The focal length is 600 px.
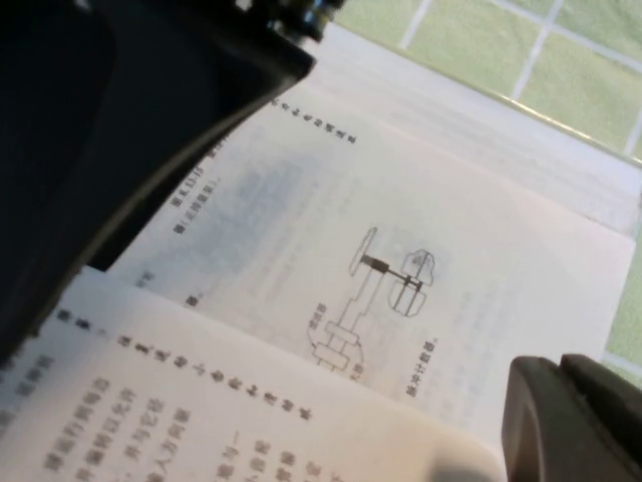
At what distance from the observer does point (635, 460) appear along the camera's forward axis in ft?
0.26

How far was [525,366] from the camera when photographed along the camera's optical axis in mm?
106

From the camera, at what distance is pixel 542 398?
0.09m

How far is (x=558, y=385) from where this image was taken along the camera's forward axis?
0.317 ft

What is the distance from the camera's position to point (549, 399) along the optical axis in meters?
0.09

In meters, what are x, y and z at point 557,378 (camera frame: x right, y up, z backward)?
(0.039, -0.021, -0.099)

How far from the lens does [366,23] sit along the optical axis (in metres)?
0.21

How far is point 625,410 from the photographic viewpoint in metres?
0.09

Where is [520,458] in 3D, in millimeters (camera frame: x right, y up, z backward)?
(34, -35, -103)

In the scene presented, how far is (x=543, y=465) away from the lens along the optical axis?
0.253ft

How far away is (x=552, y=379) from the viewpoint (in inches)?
3.89
